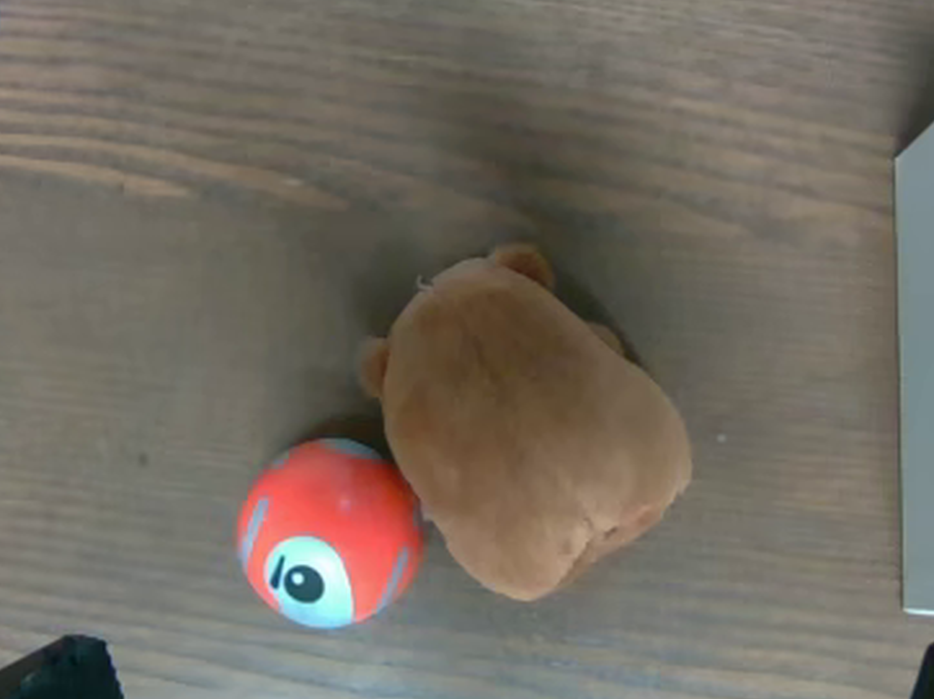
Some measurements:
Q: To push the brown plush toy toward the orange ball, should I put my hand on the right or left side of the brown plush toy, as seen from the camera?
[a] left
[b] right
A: [b] right
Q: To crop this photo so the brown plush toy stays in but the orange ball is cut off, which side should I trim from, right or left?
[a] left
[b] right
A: [a] left
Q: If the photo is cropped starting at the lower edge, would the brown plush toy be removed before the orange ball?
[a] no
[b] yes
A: [a] no
